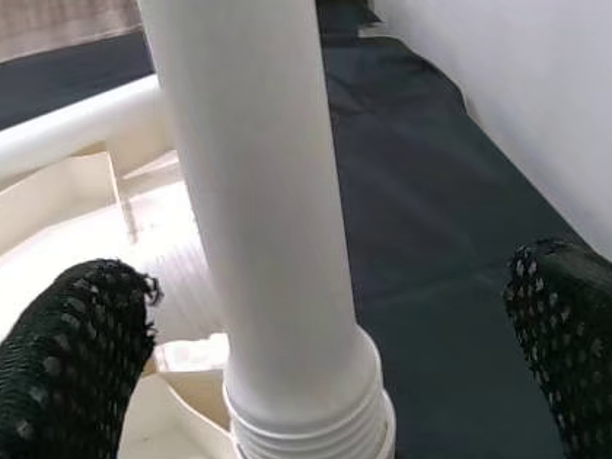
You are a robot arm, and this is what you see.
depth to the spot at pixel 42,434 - 6.1 centimetres.
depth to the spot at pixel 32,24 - 105.5 centimetres.
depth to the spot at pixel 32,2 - 103.7 centimetres.
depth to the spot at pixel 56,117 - 37.1 centimetres.
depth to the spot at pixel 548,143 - 34.4 centimetres.
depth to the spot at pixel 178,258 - 20.2 centimetres.
